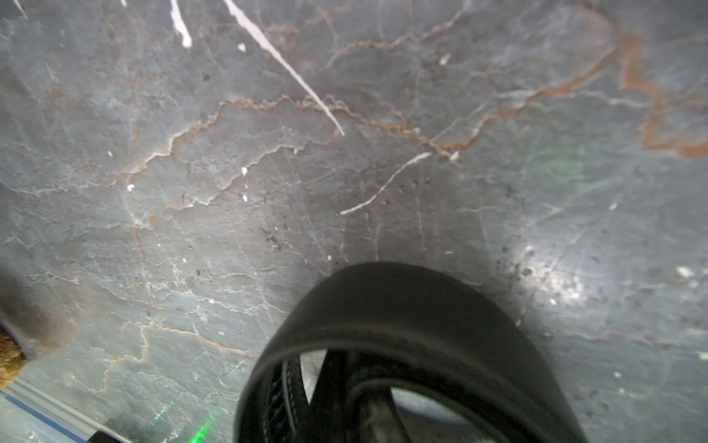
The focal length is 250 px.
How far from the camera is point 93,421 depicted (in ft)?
0.815

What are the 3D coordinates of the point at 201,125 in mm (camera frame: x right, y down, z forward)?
(-50, -27, 82)

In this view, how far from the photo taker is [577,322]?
0.223ft

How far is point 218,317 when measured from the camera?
118 mm

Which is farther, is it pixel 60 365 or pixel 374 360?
pixel 60 365

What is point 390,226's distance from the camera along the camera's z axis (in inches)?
2.94

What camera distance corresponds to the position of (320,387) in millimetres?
72

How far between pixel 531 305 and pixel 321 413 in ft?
0.209

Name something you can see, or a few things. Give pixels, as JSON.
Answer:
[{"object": "belt", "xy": [383, 307]}]

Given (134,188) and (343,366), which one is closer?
(343,366)

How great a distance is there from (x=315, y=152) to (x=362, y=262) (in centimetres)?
3.6

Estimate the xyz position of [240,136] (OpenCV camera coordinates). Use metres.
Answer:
(-0.036, -0.023, 0.079)

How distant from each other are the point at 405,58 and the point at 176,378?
0.673 feet

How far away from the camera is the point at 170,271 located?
4.58 inches

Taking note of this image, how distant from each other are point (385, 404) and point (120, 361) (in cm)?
20.7

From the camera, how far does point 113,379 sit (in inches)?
7.48

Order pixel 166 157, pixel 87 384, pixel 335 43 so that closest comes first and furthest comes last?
1. pixel 335 43
2. pixel 166 157
3. pixel 87 384

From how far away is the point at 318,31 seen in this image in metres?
0.062
